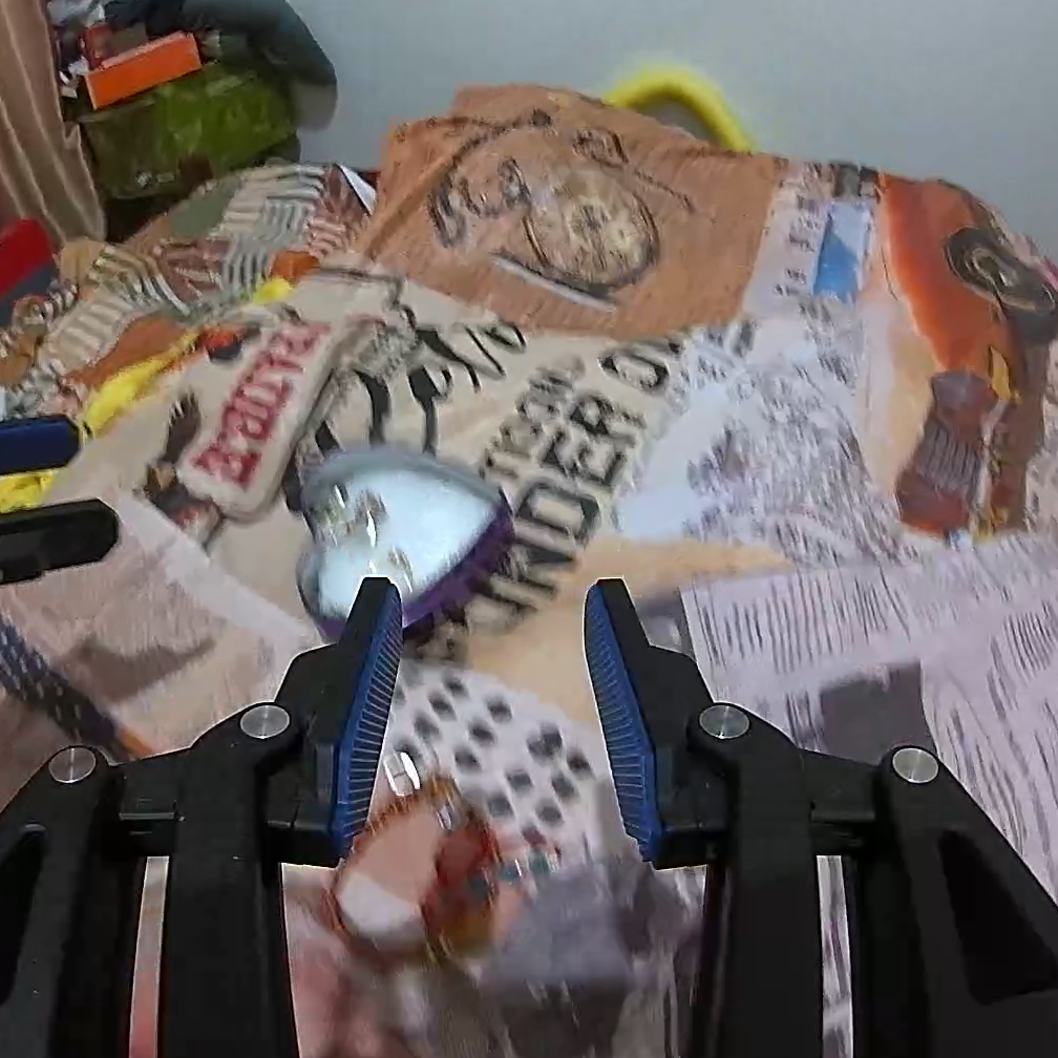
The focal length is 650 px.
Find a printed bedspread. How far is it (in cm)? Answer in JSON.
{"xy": [810, 402], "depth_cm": 35.3}
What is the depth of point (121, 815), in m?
0.062
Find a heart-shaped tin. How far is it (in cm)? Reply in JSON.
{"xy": [402, 515], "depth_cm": 29.9}
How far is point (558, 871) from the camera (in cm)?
17.3
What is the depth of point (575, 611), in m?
0.257
